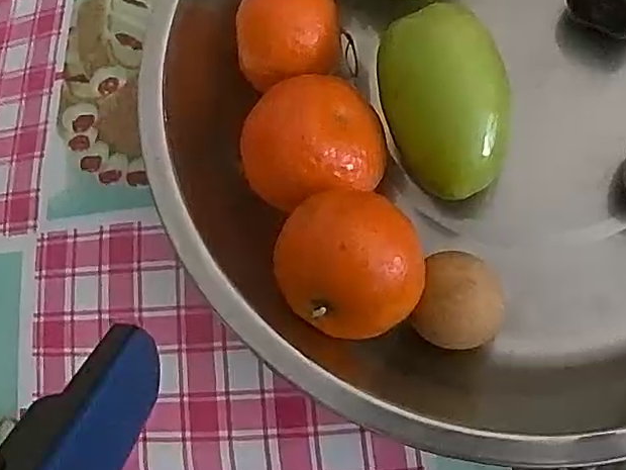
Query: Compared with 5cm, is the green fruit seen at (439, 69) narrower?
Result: yes
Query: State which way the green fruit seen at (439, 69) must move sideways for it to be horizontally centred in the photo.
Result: left
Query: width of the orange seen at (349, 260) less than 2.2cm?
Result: no
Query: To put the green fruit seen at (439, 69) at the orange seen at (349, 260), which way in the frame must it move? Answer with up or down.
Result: down
